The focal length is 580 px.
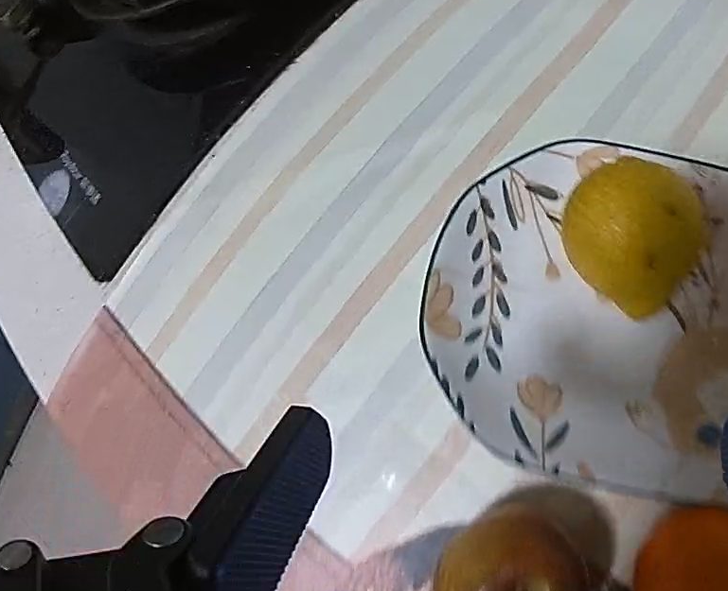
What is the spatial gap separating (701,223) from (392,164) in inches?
6.66

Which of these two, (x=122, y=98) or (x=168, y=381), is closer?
(x=168, y=381)

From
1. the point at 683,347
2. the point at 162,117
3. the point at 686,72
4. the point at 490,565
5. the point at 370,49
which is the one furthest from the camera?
the point at 162,117

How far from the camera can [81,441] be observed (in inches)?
13.25

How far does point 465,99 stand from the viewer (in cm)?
31.1

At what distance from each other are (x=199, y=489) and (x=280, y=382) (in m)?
0.08

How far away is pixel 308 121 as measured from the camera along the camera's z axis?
0.34m

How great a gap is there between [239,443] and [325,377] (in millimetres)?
62

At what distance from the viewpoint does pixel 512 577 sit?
19.7cm

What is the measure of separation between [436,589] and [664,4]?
0.35 m

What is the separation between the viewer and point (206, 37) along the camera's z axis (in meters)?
0.38

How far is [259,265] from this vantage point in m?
0.32

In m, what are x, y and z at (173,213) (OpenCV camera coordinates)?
(-0.122, -0.049, 0.351)

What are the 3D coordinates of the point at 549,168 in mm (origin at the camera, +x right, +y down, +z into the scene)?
(88, -61, 265)

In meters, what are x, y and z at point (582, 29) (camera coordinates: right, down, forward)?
(0.124, -0.159, 0.301)

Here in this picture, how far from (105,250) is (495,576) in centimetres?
30.2

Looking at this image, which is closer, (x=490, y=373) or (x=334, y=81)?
(x=490, y=373)

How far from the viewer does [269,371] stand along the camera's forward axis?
30.7 centimetres

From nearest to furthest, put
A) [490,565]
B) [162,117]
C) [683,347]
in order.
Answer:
[490,565] → [683,347] → [162,117]

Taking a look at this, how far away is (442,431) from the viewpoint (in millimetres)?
272

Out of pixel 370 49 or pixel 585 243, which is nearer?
pixel 585 243

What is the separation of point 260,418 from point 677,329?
0.21 m

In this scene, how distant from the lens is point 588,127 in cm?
28.6
